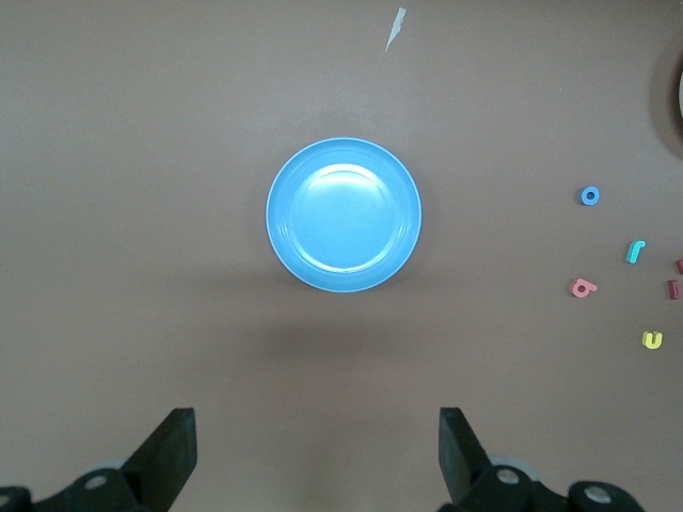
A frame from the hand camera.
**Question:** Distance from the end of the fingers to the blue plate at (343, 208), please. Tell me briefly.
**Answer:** About 40.4 centimeters from the blue plate at (343, 208).

